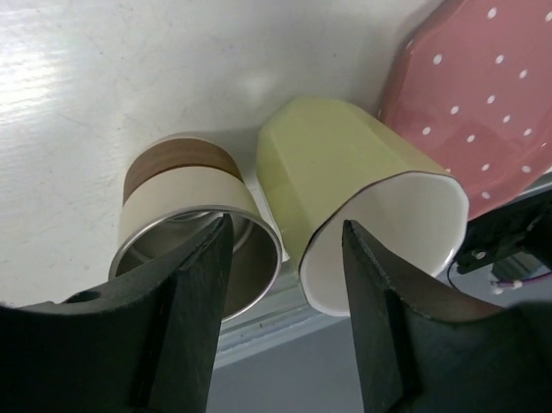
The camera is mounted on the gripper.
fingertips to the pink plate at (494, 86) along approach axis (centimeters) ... 15
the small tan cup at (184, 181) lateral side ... left
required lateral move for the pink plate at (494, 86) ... right
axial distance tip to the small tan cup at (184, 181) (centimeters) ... 3
